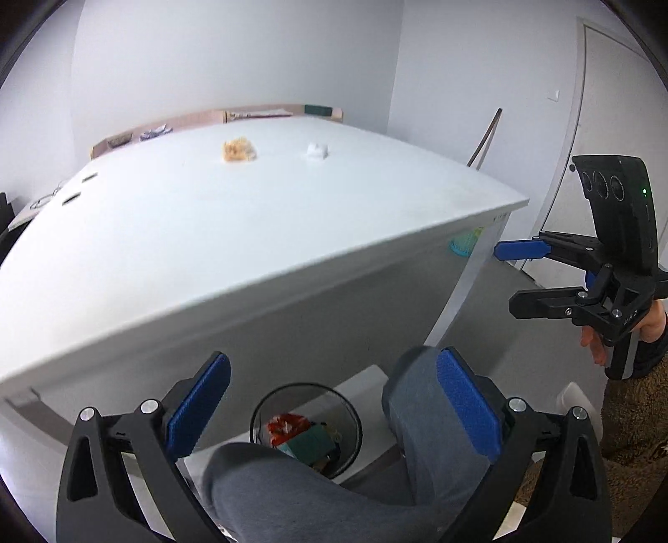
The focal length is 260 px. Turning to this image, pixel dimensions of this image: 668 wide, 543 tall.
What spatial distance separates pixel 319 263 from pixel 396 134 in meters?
2.461

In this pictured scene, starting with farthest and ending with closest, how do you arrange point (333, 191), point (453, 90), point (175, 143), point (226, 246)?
point (453, 90), point (175, 143), point (333, 191), point (226, 246)

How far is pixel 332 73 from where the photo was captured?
1.579 m

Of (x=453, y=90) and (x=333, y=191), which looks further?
(x=453, y=90)

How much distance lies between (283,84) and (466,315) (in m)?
1.940

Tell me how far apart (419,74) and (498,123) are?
855 millimetres

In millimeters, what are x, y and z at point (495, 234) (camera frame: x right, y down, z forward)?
(432, -112, 585)

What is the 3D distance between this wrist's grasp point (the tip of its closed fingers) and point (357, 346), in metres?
0.951

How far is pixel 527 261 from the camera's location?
1.548 meters

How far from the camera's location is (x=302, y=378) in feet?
2.956

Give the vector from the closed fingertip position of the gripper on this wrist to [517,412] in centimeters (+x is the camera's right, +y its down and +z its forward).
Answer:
(5.9, 0.8, -7.3)

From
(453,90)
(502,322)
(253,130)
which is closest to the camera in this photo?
(253,130)

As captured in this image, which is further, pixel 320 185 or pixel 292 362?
pixel 292 362

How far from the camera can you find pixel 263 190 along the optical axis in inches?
12.18

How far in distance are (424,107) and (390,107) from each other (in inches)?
16.13

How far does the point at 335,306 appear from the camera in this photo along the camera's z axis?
3.971 feet

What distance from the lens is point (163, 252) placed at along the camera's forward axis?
19.2 cm

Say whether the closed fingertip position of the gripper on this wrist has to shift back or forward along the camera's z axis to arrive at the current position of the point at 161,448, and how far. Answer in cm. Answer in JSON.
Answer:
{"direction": "back", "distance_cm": 8.5}

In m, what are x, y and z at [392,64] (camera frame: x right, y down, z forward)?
(0.547, -1.976, 1.740)

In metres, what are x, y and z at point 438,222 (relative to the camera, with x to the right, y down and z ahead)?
(0.123, -0.063, 0.282)

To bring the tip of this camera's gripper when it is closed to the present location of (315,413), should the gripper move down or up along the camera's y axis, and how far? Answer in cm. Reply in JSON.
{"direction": "down", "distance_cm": 42.7}

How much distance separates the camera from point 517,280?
5.017ft

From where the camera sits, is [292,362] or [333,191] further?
[292,362]

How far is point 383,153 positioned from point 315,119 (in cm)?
80.3

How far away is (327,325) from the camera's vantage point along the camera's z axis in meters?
1.115

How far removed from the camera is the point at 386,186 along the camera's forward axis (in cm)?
36.5

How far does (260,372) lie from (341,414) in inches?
13.50
